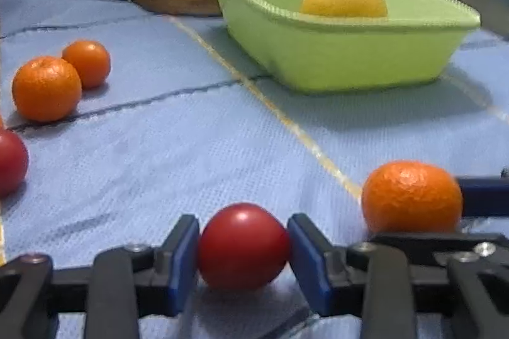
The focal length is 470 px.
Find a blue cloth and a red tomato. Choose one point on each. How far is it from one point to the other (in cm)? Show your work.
Blue cloth: pixel (175, 138), depth ≈ 24.2 cm
Red tomato: pixel (243, 253), depth ≈ 13.7 cm
Difference in the image plane ≈ 4.7 cm
Depth difference = 24.2 − 13.7 = 10.5 cm
Distance = √(difference in the image plane² + depth difference²) = √(4.7² + 10.5²) = 11.5 cm
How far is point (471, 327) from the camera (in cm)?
7.1
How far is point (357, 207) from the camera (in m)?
0.208
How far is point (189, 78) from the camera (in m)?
0.305
